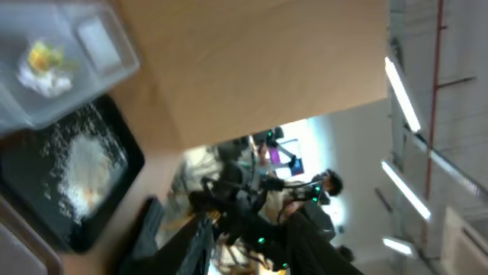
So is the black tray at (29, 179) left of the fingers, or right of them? left
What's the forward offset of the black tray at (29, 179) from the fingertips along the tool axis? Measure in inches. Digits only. 9
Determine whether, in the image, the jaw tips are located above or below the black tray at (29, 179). below
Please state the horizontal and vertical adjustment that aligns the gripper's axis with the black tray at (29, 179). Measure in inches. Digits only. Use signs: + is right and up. (-12, -5)
